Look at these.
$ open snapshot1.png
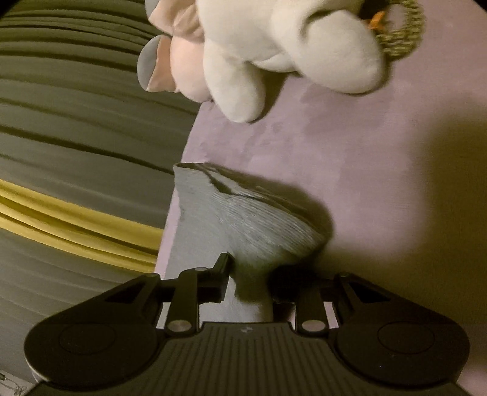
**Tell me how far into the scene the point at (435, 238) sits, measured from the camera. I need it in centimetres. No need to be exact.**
7 centimeters

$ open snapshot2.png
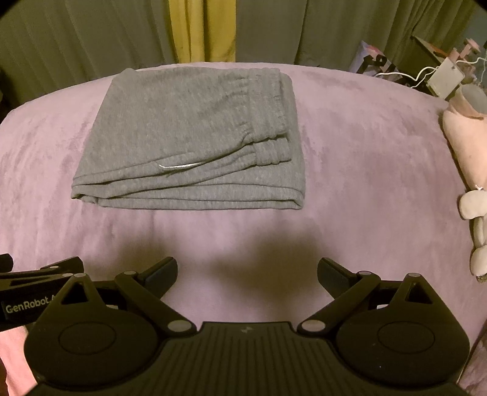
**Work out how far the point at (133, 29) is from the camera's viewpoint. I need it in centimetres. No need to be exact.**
77 centimeters

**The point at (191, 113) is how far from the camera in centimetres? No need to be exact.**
33 centimeters

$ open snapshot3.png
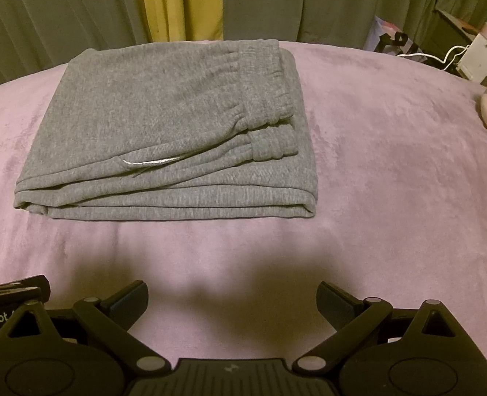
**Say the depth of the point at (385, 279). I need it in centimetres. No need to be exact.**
26 centimeters

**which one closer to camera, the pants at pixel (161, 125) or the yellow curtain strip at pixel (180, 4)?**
The pants

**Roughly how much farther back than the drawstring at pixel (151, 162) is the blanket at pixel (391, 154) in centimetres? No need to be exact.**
8 centimeters

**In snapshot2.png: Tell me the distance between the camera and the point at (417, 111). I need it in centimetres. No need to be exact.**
44 centimeters

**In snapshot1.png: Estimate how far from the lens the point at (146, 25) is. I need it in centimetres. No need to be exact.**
100 centimeters

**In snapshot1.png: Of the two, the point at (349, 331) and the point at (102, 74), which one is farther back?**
The point at (102, 74)

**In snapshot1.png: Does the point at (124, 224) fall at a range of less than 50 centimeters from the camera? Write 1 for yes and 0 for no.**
0

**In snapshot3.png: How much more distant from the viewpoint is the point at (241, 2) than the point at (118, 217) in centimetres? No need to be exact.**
65 centimeters

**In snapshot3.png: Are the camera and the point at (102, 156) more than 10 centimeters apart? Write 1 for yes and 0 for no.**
1

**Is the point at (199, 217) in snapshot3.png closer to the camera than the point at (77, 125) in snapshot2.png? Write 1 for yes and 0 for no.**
1

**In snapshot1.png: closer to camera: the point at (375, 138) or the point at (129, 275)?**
The point at (375, 138)

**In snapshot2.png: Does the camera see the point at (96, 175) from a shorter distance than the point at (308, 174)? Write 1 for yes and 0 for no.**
1

